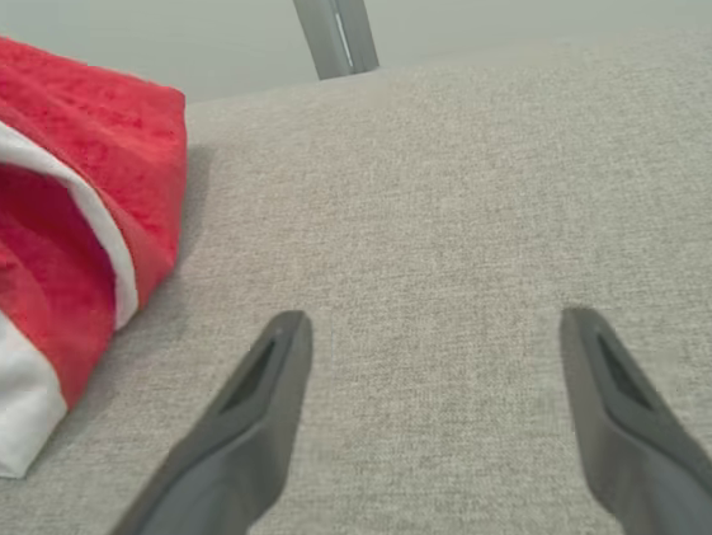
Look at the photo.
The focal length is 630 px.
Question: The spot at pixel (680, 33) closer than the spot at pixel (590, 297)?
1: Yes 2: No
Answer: 2

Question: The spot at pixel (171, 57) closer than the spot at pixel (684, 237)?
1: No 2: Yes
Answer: 1

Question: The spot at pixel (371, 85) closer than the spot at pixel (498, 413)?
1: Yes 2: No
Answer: 2

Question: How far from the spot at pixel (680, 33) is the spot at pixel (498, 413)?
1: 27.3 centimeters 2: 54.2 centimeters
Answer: 1

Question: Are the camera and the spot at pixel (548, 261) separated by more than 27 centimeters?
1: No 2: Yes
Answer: 1

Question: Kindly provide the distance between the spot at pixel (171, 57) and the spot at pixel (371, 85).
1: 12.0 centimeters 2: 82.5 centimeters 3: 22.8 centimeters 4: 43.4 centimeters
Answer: 4

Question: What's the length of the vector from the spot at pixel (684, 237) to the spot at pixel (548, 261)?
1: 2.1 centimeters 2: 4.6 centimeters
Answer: 2

